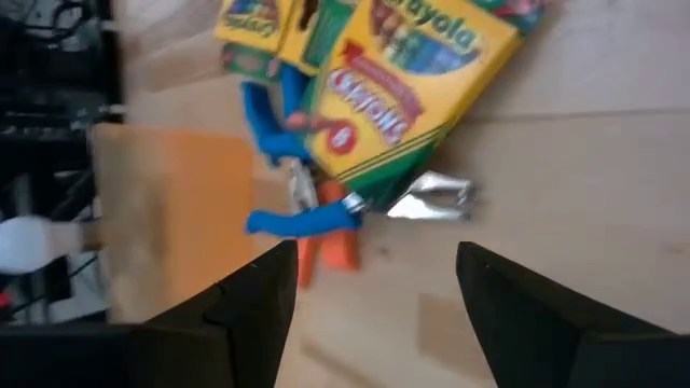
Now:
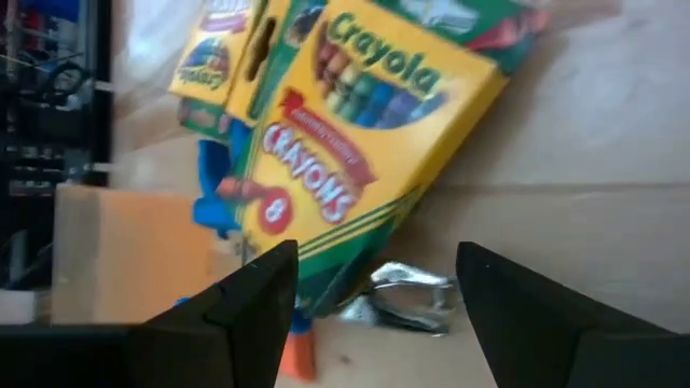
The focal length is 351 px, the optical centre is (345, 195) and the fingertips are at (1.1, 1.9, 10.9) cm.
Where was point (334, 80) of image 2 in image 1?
[390, 35]
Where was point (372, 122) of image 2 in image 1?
[422, 69]
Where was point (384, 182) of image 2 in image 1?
[430, 114]
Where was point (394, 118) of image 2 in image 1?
[439, 66]
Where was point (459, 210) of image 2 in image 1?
[482, 135]
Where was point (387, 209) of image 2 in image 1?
[432, 133]
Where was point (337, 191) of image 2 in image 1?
[395, 120]
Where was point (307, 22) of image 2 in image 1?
out of view
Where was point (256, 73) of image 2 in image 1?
[307, 24]
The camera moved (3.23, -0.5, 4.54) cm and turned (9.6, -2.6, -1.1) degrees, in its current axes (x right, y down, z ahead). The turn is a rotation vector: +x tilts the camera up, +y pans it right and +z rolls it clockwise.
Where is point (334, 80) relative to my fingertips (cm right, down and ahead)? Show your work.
Same point in image 1: (390, 35)
Lens distortion: small
Without the rotation = (390, 35) rotated by (-9.6, 2.6, 1.1) degrees = (406, 102)
Parallax in x = 406 - 334 = 72 px
Pixels from centre = 406 - 345 = 61 px
Depth = (focal length * move right - pixels from centre * move ahead) / parallax = (351 * 3.23 - 61 * 4.54) / 72 = (1133.73 - 276.94) / 72 = 856.79 / 72 = 11.9 cm
Right of the camera = (x - centre x) * depth / focal length = (334 - 345) * 11.9 / 351 = -0.4 cm
Down from the camera = (y - centre y) * depth / focal length = (80 - 195) * 11.9 / 351 = -3.9 cm
From the fingertips = (right, down, depth) - fingertips = (-0.4, -3.9, 11.9) - (1.1, 1.9, 10.9) = (-1.5, -5.8, 1.0) cm
Between the fingers? no
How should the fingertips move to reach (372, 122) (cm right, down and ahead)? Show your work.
Same point in image 1: (422, 69)
Lens distortion: small
Without the rotation = (422, 69) rotated by (-9.6, 2.6, 1.1) degrees = (437, 133)
Parallax in x = 437 - 372 = 65 px
Pixels from centre = 437 - 345 = 92 px
Depth = (focal length * move right - pixels from centre * move ahead) / parallax = (351 * 3.23 - 92 * 4.54) / 65 = (1133.73 - 417.68) / 65 = 716.05 / 65 = 11.0 cm
Right of the camera = (x - centre x) * depth / focal length = (372 - 345) * 11.0 / 351 = 0.8 cm
Down from the camera = (y - centre y) * depth / focal length = (122 - 195) * 11.0 / 351 = -2.3 cm
From the fingertips = (right, down, depth) - fingertips = (0.8, -2.3, 11.0) - (1.1, 1.9, 10.9) = (-0.3, -4.2, 0.1) cm
Between the fingers? no
